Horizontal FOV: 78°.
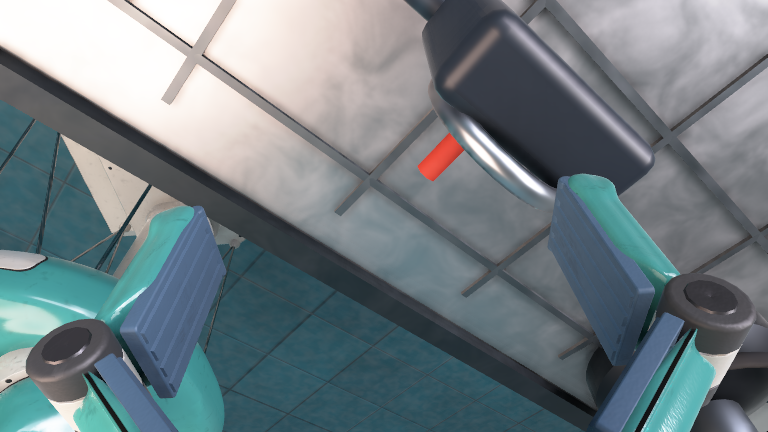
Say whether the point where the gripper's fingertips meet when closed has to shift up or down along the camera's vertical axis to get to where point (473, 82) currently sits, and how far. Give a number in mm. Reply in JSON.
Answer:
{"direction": "up", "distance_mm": 47}

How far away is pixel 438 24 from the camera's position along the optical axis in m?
0.20

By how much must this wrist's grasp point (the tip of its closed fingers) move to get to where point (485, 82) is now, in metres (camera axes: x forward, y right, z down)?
(0.021, 0.034, -0.047)

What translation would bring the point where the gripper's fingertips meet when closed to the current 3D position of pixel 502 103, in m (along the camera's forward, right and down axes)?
(0.026, 0.041, -0.041)

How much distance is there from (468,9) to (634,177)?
0.289 feet

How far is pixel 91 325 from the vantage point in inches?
3.73

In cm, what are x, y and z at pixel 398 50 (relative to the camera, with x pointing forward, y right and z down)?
(38.1, 1.2, -13.3)

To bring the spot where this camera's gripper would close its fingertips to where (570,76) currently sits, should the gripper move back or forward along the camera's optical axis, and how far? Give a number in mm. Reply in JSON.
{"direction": "forward", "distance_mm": 23}

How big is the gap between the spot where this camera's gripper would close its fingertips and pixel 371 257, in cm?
37.3

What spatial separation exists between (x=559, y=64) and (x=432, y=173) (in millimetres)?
90

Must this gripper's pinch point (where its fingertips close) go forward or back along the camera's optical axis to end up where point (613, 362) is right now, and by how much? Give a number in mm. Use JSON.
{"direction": "back", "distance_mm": 31}

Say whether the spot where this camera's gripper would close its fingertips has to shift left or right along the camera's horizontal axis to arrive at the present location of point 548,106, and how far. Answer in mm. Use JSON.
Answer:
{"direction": "right", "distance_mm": 57}

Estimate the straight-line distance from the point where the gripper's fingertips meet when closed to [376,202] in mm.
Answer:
330

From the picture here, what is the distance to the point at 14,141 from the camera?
1.33m

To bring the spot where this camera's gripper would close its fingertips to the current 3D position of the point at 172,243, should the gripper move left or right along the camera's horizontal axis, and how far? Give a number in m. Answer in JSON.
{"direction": "left", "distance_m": 0.051}

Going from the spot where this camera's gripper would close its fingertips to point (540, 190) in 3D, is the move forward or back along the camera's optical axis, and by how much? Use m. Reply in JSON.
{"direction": "forward", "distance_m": 0.032}

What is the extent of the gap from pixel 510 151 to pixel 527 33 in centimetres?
4.2

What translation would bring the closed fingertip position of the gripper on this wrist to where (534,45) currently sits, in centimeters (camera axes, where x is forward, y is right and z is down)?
(1.7, 4.9, -5.8)

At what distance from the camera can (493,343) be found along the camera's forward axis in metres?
0.60

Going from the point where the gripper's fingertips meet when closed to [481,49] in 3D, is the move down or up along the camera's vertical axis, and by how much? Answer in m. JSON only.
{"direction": "up", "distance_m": 0.056}
